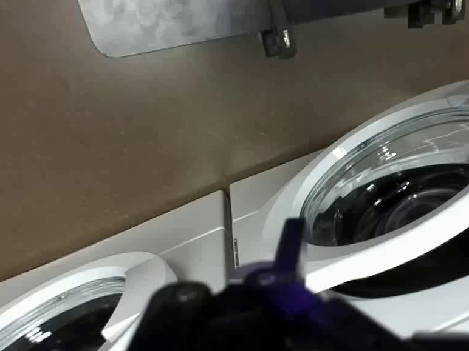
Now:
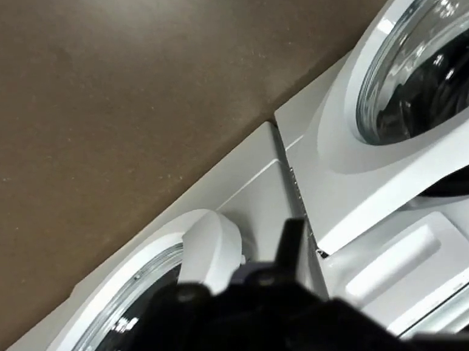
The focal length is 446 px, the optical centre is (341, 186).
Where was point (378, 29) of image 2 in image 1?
[335, 151]
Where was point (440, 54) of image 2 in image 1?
[372, 184]
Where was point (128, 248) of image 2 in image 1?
[50, 267]
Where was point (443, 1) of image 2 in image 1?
[384, 148]
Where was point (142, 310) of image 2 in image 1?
[59, 325]
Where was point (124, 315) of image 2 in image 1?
[39, 327]
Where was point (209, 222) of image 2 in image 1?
[154, 265]
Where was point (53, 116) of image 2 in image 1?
[32, 131]
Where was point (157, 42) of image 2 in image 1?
[150, 100]
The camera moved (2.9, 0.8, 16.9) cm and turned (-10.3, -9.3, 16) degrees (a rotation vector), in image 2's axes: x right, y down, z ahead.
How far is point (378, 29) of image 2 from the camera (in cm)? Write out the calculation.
Same point in image 1: (335, 151)
Lens distortion: small
Corrected for the turn = (335, 151) rotated by (10.3, 9.3, -16) degrees = (387, 61)
Parallax in y = 61 - 29 = 32 px
Pixels from centre = 61 - 186 = -125 px
Depth = (focal length · move down - pixels from centre · move ahead) / parallax = (446 · 0.8 - (-125) · 16.9) / 32 = (356.8 - (-2112.5)) / 32 = 2469.3 / 32 = 77.2 cm
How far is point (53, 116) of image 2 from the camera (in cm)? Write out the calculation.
Same point in image 1: (32, 131)
Lens distortion: small
Corrected for the turn = (32, 131) rotated by (10.3, 9.3, -16) degrees = (110, 130)
Parallax in x = 110 - 53 = 57 px
Pixels from centre = 110 - 341 = -231 px
Depth = (focal length · move right - pixels from centre · move ahead) / parallax = (446 · 2.9 - (-231) · 16.9) / 57 = (1293.4 - (-3903.9)) / 57 = 5197.3 / 57 = 91.2 cm
